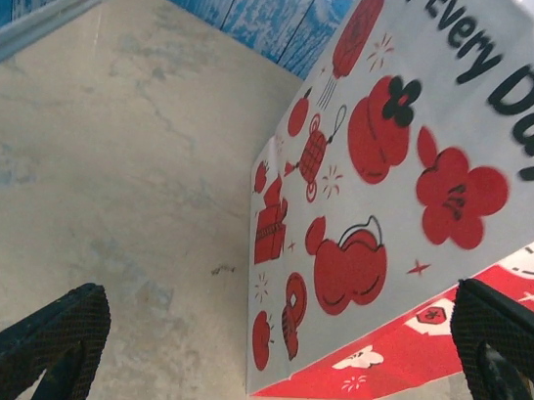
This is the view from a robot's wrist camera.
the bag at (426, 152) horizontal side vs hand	right
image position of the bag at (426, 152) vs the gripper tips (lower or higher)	higher
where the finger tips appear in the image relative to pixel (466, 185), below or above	below
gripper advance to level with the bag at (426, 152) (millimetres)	81
